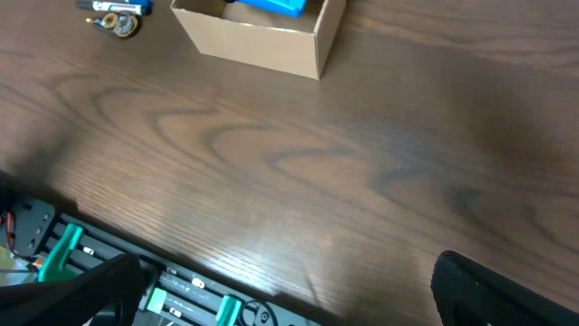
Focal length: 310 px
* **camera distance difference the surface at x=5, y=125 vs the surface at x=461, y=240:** 12.8 cm
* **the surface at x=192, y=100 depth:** 45.3 cm
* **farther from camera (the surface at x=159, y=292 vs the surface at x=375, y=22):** The surface at x=375, y=22
